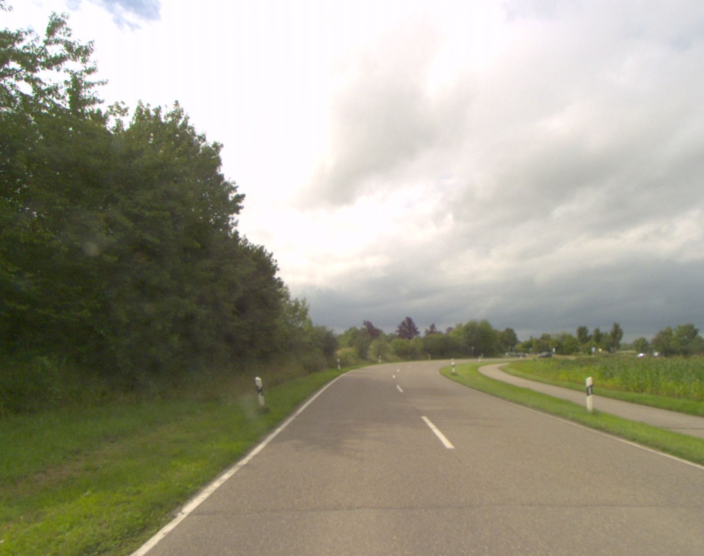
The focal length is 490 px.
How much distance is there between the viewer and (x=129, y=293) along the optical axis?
15.1m

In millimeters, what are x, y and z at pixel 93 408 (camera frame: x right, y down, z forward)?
(-6973, 3548, 13012)

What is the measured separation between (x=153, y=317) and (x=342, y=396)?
7.04 metres

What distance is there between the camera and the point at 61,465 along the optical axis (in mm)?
7104

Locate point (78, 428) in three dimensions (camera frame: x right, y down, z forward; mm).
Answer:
(-5909, 3255, 10358)

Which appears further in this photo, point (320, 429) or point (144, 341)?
point (144, 341)

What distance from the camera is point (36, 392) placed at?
1214 centimetres

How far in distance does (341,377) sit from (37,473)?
23080mm

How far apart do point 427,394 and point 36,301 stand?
13754 millimetres

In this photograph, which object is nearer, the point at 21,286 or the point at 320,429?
the point at 320,429

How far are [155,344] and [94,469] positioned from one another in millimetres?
8468

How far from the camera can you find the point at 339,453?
779 centimetres

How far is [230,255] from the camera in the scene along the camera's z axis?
20862mm

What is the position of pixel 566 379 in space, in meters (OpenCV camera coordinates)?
(13.88, 6.53, 30.46)

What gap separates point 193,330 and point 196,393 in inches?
89.0

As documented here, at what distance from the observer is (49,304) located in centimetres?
1390

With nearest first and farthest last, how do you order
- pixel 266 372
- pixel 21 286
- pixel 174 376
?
pixel 21 286 < pixel 174 376 < pixel 266 372

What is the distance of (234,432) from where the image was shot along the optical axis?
9919 mm

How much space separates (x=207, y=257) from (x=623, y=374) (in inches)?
870

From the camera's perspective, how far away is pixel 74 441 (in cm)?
858

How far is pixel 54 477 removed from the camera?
21.7 ft

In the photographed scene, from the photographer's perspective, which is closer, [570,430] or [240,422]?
[570,430]

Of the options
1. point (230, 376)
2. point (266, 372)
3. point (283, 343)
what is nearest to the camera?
point (230, 376)
